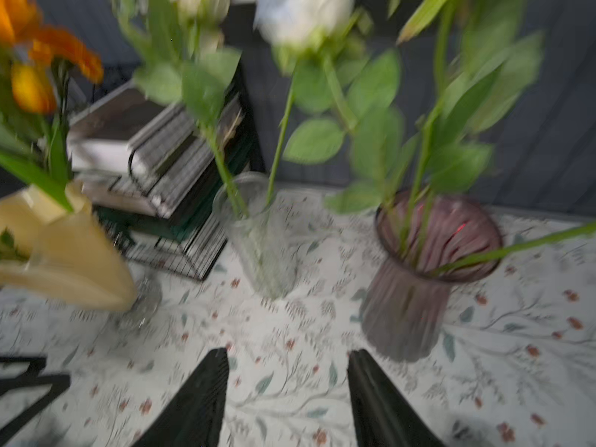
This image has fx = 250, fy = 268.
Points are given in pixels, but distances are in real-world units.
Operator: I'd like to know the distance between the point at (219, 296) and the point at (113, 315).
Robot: approximately 18.9 cm
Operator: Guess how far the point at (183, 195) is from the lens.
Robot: approximately 38.6 cm
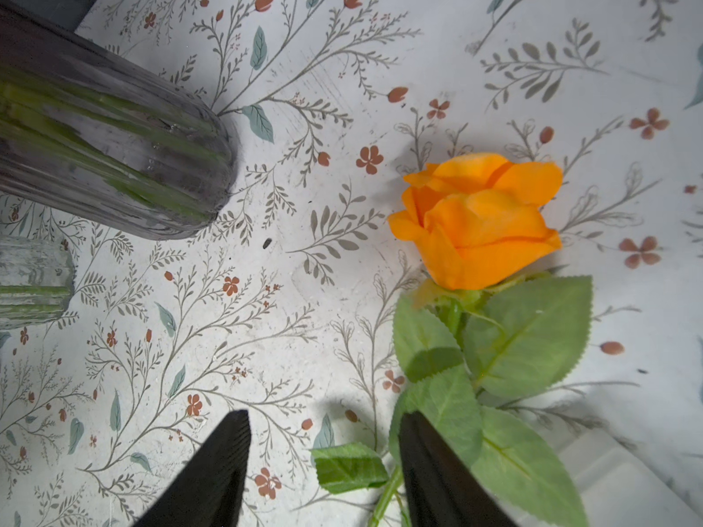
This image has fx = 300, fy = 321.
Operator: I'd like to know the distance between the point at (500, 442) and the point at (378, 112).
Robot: approximately 18.0 cm
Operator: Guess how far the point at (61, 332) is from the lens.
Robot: approximately 27.7 cm
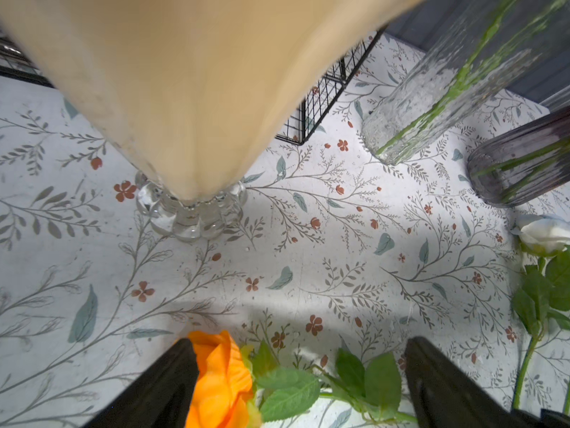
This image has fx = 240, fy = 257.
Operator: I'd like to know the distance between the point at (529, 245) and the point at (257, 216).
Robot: approximately 39.8 cm
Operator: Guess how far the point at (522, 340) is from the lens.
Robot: approximately 29.2 cm
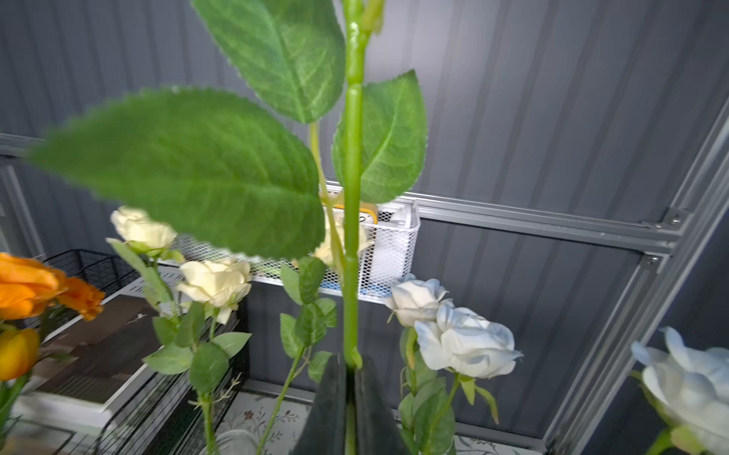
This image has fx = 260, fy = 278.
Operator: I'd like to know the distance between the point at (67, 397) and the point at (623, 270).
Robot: approximately 79.2 cm
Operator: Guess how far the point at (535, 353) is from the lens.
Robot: approximately 49.4 cm
